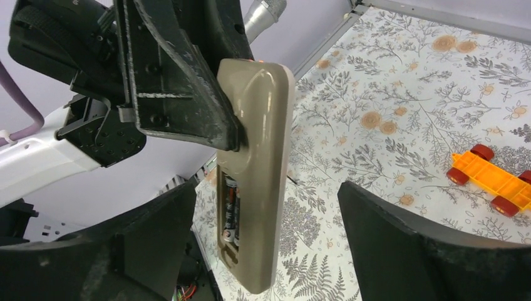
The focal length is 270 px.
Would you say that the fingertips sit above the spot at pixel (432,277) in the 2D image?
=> Yes.
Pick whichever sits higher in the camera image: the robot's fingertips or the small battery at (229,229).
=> In the camera image, the robot's fingertips appear higher than the small battery at (229,229).
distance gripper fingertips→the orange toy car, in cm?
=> Around 37.2 cm to the orange toy car.
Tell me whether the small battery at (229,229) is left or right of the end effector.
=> Left, judging by the image.
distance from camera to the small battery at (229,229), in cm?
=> The camera is 15.7 cm from the small battery at (229,229).
